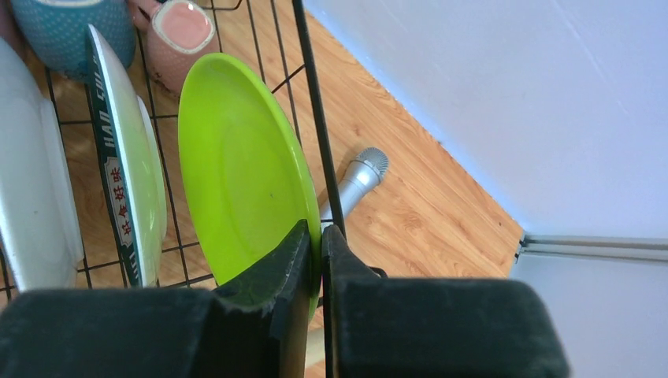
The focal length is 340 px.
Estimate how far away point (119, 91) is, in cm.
17.7
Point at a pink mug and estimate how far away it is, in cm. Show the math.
Location: (177, 25)
Edge pixels: (147, 50), (214, 28)
Span in the image = √((214 - 147)² + (50 - 28)²) = 71 px
Real span ≈ 5.9 cm
Distance from the camera = focal length · real span / span in the image = 340 · 5.9 / 71 = 28.3 cm
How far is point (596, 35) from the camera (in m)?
0.328
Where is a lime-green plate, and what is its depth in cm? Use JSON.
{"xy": [244, 168], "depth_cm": 19.5}
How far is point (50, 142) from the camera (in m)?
0.190
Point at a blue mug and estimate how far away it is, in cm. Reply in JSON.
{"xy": [54, 20], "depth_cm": 22.7}
